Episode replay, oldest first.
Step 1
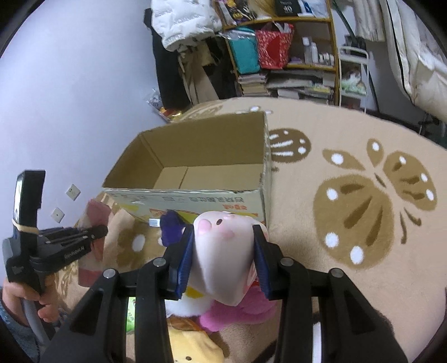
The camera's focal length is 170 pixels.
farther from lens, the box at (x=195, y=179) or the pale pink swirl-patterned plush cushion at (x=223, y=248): The box.
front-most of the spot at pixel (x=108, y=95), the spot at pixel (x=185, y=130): The spot at pixel (x=185, y=130).
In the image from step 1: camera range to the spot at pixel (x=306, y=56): 0.75 m.
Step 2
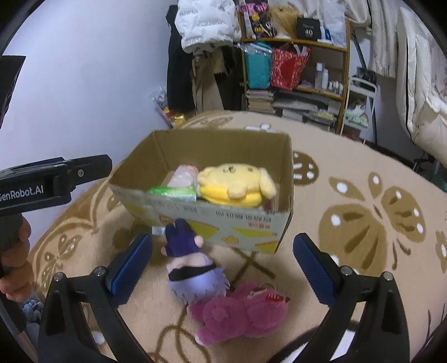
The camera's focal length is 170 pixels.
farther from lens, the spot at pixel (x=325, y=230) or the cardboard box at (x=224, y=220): The spot at pixel (x=325, y=230).
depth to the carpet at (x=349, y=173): 0.31 m.
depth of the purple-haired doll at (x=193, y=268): 0.17 m.
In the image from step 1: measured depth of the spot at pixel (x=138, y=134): 0.29 m.
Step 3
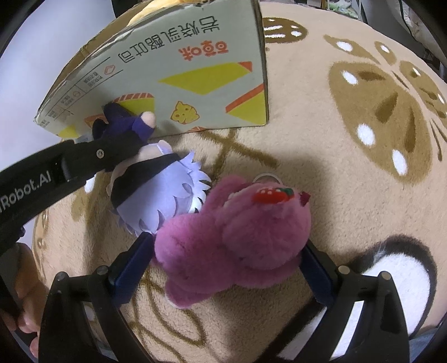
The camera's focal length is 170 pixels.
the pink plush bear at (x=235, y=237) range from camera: 0.08 m.
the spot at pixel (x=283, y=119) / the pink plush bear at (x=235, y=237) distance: 0.11 m.
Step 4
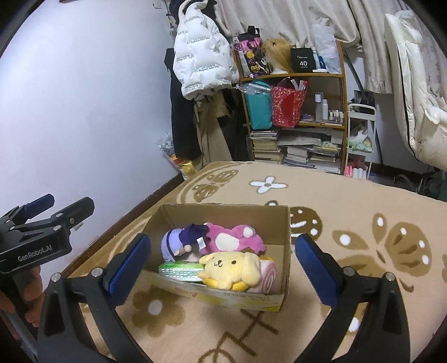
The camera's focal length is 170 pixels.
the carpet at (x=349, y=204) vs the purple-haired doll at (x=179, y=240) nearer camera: The purple-haired doll.
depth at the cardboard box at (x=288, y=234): 0.22 m.
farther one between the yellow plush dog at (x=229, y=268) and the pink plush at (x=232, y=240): The pink plush.
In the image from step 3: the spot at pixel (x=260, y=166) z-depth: 0.13 m.
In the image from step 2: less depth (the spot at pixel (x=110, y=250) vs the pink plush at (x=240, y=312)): The pink plush at (x=240, y=312).
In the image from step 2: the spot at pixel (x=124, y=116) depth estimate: 0.98 m.
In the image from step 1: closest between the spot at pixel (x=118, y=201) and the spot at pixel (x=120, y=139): The spot at pixel (x=118, y=201).
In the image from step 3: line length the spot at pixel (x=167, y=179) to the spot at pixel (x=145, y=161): 0.02 m.
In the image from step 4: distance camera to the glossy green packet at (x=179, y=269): 0.24 m.
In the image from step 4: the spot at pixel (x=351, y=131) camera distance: 0.82 m.
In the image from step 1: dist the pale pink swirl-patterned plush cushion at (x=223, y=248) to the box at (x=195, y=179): 0.24 m.
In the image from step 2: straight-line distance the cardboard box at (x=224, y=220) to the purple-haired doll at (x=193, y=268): 0.06 m.
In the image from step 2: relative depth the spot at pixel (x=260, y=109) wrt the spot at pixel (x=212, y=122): 0.52 m.
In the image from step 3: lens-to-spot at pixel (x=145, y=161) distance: 0.10 m.
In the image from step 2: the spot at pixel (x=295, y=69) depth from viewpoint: 0.75 m.
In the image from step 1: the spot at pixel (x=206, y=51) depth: 0.89 m.
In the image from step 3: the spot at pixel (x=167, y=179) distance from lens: 0.10 m.
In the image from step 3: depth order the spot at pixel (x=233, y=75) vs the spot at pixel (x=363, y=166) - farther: The spot at pixel (x=363, y=166).
